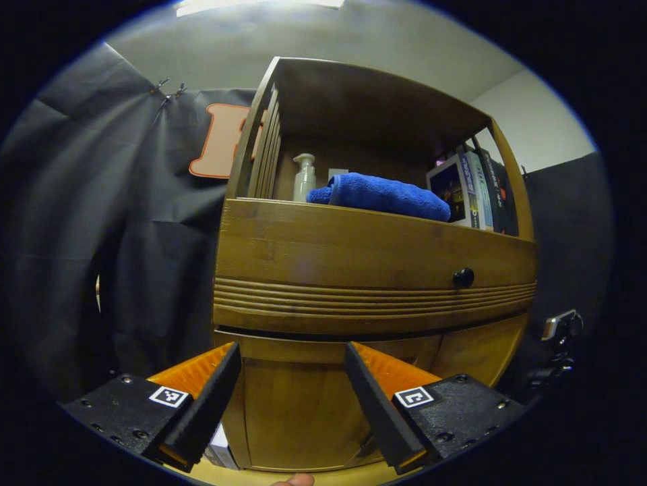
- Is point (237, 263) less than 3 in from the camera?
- no
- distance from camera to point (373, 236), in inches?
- 8.2 in
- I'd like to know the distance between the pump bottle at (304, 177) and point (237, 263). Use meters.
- 0.317 m
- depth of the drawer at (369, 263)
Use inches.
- 8.0 in
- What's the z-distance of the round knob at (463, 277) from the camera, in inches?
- 8.3 in
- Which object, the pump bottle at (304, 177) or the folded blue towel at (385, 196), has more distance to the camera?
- the pump bottle
